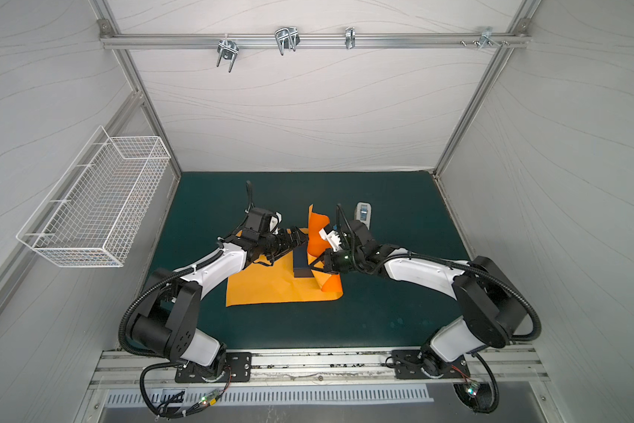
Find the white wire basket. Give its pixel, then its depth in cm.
(91, 217), 69.3 cm
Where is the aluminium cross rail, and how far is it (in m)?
(108, 40), 0.791 m
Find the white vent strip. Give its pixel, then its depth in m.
(189, 398), 0.708 m
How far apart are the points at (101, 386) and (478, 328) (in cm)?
91.4
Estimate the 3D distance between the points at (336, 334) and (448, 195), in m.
0.808
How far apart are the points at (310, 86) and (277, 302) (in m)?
0.734
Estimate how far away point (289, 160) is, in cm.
122.5
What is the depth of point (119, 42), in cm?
81.4
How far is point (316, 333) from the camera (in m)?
0.821
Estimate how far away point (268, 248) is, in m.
0.762
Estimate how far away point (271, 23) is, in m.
0.810
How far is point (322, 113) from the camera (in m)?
1.049
